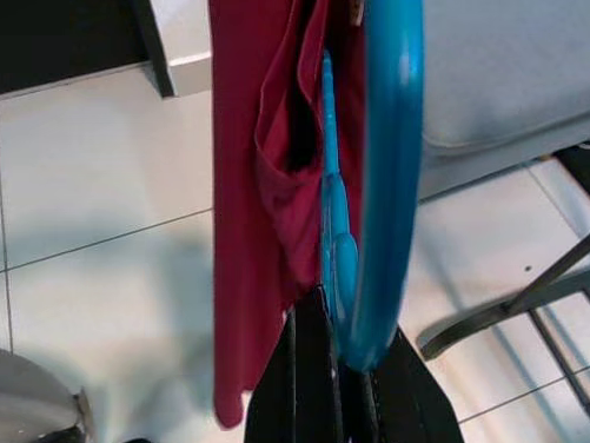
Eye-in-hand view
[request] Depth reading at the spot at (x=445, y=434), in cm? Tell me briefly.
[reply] Around 6.7 centimeters.
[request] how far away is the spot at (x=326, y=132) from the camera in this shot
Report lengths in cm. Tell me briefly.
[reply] Somewhere near 14.2 centimeters.
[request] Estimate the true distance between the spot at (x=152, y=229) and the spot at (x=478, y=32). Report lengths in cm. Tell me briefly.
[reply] My estimate is 72.6 centimeters.
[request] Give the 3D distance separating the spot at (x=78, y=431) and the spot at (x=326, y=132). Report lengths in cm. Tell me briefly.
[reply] Somewhere around 48.0 centimeters.
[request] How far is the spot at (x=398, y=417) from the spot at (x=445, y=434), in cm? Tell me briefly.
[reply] Just about 0.7 centimeters.
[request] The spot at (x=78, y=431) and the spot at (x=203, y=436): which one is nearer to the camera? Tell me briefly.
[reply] The spot at (x=78, y=431) is nearer the lens.
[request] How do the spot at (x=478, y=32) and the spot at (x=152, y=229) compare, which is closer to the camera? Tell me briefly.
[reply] The nearer one is the spot at (x=478, y=32).
